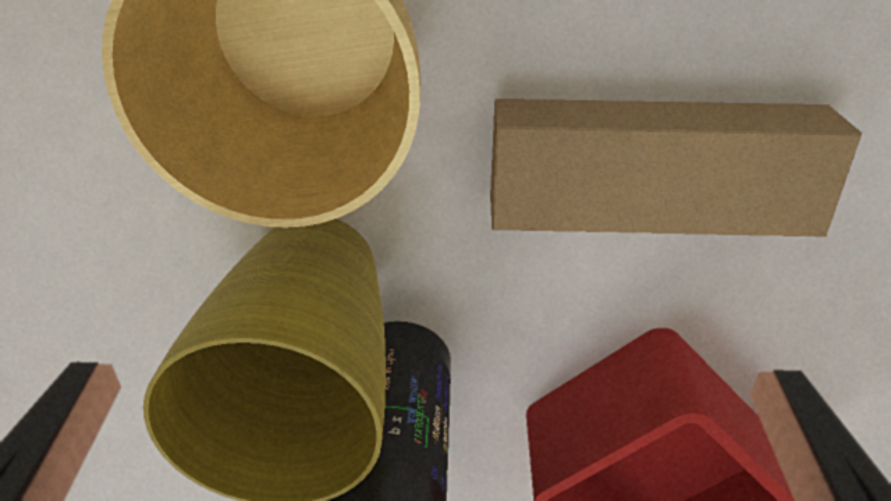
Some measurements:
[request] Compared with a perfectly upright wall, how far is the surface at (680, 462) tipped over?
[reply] 90°
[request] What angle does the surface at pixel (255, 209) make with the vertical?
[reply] 3°
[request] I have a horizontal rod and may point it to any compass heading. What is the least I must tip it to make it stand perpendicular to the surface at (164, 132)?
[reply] 4°
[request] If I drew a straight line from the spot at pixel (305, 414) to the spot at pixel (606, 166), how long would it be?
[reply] 16.6cm
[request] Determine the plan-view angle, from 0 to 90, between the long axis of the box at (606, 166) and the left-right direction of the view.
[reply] 0°
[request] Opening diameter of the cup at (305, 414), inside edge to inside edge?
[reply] 8.1cm
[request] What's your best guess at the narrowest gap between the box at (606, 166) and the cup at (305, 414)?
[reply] 5.6cm
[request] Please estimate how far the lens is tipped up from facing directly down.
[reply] 33°
